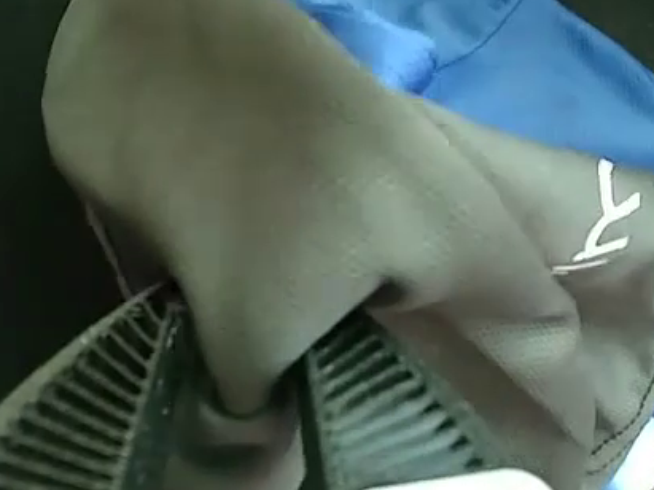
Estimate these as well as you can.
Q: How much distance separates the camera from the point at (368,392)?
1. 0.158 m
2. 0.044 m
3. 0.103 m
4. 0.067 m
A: 3
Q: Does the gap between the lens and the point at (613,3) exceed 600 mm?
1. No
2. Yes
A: 1
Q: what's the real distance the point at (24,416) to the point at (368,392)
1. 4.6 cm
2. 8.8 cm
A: 1
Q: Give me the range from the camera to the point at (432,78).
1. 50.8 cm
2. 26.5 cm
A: 2
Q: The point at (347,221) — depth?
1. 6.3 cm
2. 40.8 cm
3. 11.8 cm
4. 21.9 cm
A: 3
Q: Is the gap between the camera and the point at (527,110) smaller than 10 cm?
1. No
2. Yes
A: 1
